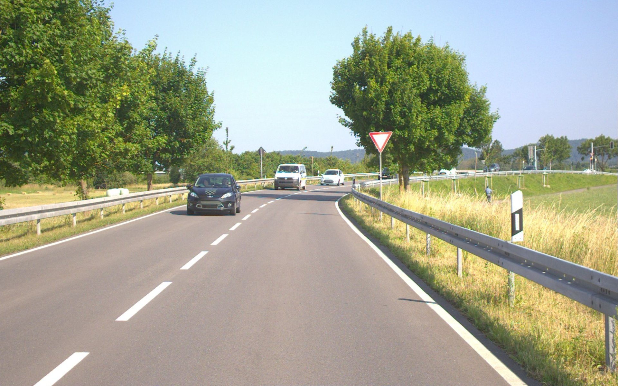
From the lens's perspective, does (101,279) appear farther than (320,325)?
Yes

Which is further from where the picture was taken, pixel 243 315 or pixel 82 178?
pixel 82 178

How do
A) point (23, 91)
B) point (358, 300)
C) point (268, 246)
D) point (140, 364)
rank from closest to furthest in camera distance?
point (140, 364)
point (358, 300)
point (268, 246)
point (23, 91)

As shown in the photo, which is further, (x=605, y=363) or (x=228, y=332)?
(x=228, y=332)

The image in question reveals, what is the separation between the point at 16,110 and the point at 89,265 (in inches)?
690

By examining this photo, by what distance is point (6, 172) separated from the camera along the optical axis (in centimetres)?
3384

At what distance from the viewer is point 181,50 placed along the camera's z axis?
61.0 metres

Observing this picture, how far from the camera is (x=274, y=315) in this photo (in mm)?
11660

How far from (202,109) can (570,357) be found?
5118 centimetres

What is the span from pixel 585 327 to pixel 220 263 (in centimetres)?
817

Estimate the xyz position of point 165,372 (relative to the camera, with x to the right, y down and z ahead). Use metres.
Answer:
(-1.06, 1.37, 8.25)

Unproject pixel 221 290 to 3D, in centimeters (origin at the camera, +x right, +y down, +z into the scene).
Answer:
(-109, 128, 1404)

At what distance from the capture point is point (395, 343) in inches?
389

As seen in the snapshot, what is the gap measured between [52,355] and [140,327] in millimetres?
1743

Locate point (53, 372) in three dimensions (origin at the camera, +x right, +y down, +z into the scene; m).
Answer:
(-1.92, 1.38, 8.35)

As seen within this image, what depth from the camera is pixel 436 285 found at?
14.9 m

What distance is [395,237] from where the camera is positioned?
80.0 feet

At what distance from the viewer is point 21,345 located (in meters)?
9.58

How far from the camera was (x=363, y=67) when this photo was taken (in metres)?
58.6

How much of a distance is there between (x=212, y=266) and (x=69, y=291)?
3848 mm

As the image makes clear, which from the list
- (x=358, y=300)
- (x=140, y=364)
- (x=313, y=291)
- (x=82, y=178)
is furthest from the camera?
(x=82, y=178)

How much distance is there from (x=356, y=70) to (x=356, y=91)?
123cm

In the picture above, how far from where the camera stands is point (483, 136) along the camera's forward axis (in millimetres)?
58331
